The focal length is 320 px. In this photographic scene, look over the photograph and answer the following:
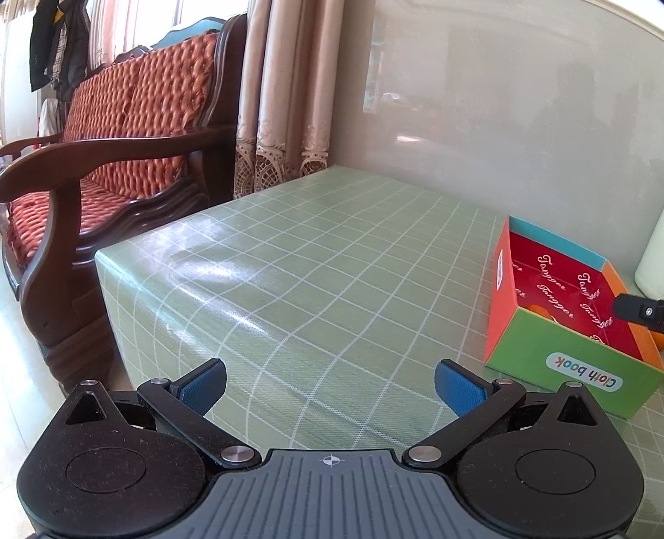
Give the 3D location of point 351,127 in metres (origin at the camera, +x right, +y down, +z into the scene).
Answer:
(0.044, -0.323, 0.676)

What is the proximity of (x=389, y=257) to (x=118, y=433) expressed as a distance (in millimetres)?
302

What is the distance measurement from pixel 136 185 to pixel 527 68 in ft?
3.46

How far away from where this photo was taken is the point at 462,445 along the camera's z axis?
0.06m

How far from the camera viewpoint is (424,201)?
531 mm

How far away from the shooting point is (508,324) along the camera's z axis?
0.619ft

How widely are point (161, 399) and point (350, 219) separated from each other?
0.36 m

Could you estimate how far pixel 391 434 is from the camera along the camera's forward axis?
157 millimetres

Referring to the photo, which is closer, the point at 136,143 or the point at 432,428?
the point at 432,428

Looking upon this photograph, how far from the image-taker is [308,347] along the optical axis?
0.681 feet

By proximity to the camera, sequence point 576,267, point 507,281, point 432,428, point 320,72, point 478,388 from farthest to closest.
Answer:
point 320,72, point 576,267, point 507,281, point 432,428, point 478,388

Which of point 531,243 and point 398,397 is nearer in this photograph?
point 398,397

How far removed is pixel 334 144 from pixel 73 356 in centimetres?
76.3

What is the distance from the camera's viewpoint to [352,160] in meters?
0.71

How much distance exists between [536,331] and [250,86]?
0.65 meters

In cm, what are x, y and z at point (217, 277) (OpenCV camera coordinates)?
(-9.9, 0.6, 26.4)

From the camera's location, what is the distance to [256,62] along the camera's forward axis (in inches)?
21.43

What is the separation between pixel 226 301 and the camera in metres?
0.24

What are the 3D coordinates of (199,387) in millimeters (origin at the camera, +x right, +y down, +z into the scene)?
(-47, 41, 100)

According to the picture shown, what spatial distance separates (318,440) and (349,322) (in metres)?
0.09

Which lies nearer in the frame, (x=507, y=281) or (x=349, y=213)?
(x=507, y=281)

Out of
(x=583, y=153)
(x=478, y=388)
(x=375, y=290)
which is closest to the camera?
(x=478, y=388)

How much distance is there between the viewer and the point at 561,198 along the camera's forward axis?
0.50m
